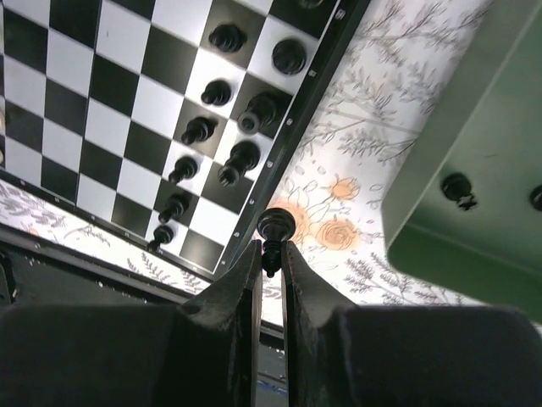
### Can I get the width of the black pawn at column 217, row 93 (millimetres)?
roughly 17 mm

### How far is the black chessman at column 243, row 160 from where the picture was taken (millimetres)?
roughly 204 mm

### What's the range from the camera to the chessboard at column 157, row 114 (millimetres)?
roughly 220 mm

